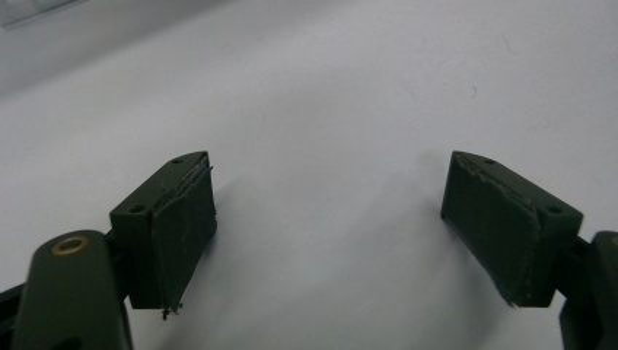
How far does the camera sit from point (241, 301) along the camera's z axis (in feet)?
0.309

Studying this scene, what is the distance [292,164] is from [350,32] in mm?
72

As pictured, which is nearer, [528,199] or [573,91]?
[528,199]

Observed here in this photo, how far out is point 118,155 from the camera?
0.380 feet

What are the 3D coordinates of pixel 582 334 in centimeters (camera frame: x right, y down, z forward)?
(5.5, 3.2, 6.3)

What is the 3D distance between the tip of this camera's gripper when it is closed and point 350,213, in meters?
0.013

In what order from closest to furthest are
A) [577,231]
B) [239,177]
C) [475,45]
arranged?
1. [577,231]
2. [239,177]
3. [475,45]

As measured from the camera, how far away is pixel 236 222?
0.344 feet

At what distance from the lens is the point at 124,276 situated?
0.201 feet

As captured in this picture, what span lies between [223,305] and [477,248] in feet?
0.242

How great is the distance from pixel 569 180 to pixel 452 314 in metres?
0.067

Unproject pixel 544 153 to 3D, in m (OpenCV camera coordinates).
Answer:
(0.087, -0.008, 0.117)

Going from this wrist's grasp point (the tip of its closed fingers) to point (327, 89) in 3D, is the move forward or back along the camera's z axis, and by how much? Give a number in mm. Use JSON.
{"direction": "forward", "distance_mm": 18}

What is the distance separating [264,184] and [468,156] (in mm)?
65

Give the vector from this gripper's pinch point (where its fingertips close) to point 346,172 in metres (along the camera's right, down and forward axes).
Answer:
(0.003, -0.003, 0.001)

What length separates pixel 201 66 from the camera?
0.443 ft

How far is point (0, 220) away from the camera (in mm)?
105

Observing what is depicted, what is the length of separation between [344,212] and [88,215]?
8.6 cm

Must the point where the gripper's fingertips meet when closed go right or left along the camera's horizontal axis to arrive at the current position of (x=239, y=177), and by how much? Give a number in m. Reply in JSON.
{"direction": "left", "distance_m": 0.034}

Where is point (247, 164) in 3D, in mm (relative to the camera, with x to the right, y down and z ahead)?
(-22, -4, 115)

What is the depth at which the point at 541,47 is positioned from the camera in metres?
0.141

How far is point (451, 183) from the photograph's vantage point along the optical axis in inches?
3.68

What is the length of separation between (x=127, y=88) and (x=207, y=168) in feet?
0.237

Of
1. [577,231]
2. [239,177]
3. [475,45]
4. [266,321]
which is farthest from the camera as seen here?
[475,45]

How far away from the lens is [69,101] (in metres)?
0.127

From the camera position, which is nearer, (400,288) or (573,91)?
(400,288)

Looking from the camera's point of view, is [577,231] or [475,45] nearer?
[577,231]
